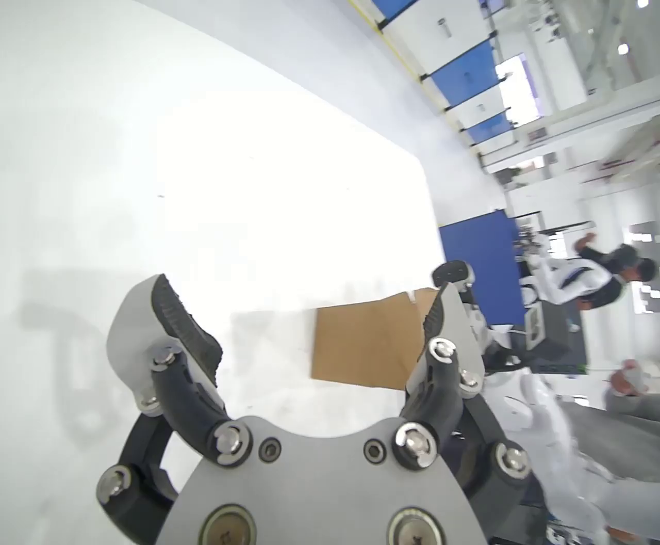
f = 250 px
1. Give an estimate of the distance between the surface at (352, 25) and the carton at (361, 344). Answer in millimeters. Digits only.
3109
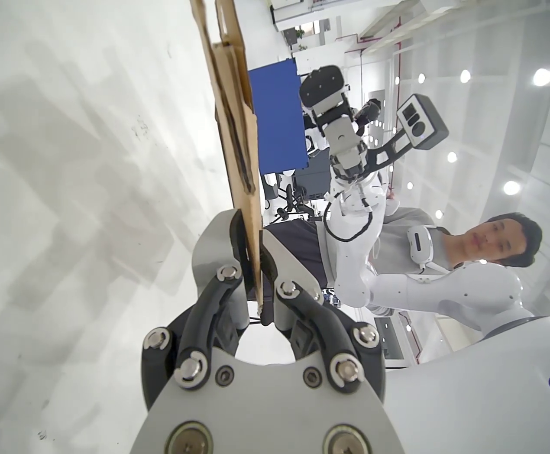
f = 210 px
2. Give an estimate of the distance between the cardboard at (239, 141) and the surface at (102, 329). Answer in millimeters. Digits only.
171
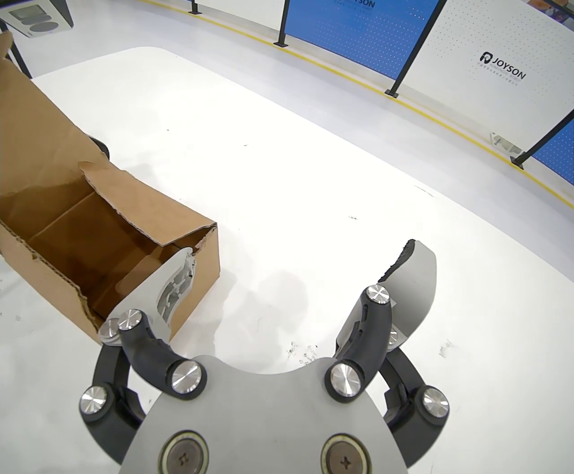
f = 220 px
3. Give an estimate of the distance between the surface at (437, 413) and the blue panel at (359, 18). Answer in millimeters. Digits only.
2805
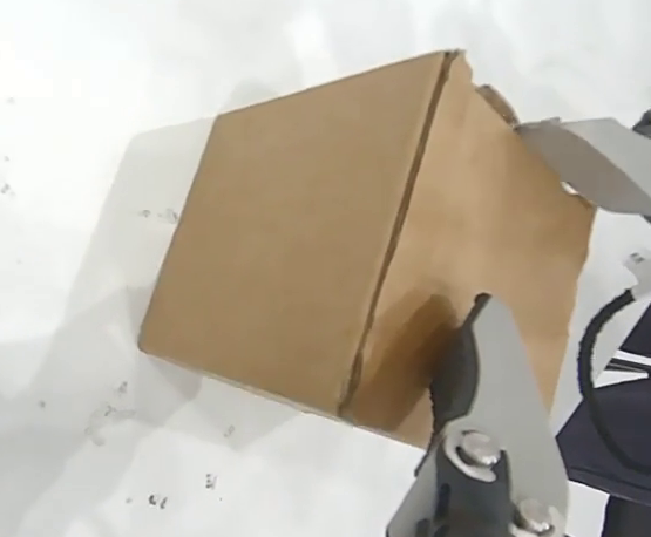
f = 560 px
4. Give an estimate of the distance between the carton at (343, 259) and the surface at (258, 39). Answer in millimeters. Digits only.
105
